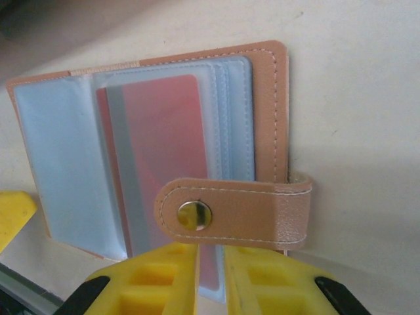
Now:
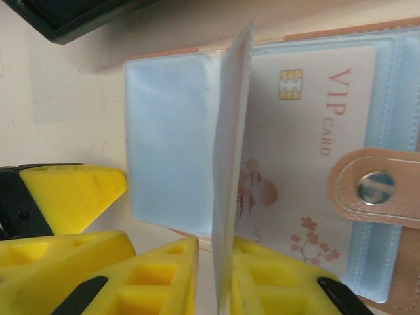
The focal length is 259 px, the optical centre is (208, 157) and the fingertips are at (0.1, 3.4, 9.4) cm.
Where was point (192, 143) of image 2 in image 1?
[83, 165]
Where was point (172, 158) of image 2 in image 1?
[71, 180]
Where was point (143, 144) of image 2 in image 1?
[44, 168]
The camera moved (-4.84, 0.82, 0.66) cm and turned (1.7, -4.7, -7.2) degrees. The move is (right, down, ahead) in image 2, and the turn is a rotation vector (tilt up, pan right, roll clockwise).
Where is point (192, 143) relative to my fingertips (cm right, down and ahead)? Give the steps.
In image 1: (83, 165)
Lens distortion: small
With the camera's turn undone = (83, 165) rotated by (-1.7, 4.7, 7.2) degrees = (108, 158)
Parallax in x = 108 - 192 = -84 px
Pixels from centre = 108 - 208 = -100 px
Depth = (focal length * move right - pixels from centre * move ahead) / parallax = (259 * (-4.84) - (-100) * 0.66) / (-84) = (-1253.56 - (-66)) / (-84) = -1187.56 / (-84) = 14.1 cm
Right of the camera = (x - centre x) * depth / focal length = (192 - 208) * 14.1 / 259 = -0.9 cm
Down from the camera = (y - centre y) * depth / focal length = (143 - 157) * 14.1 / 259 = -0.8 cm
Offset = (right, down, depth) - fingertips = (-0.9, -0.8, 14.1) - (0.1, 3.4, 9.4) = (-1.0, -4.2, 4.7) cm
Would the fingertips close on that exact spot? no
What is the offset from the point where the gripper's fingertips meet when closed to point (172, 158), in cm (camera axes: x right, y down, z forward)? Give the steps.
In image 1: (71, 180)
Lens distortion: small
With the camera's turn undone = (71, 180) rotated by (-1.7, 4.7, 7.2) degrees = (95, 171)
Parallax in x = 95 - 172 = -77 px
Pixels from centre = 95 - 208 = -113 px
Depth = (focal length * move right - pixels from centre * move ahead) / parallax = (259 * (-4.84) - (-113) * 0.66) / (-77) = (-1253.56 - (-74.58)) / (-77) = -1178.98 / (-77) = 15.3 cm
Right of the camera = (x - centre x) * depth / focal length = (172 - 208) * 15.3 / 259 = -2.1 cm
Down from the camera = (y - centre y) * depth / focal length = (158 - 157) * 15.3 / 259 = 0.1 cm
Offset = (right, down, depth) - fingertips = (-2.1, 0.1, 15.3) - (0.1, 3.4, 9.4) = (-2.2, -3.3, 5.9) cm
Would the fingertips close on that exact spot? no
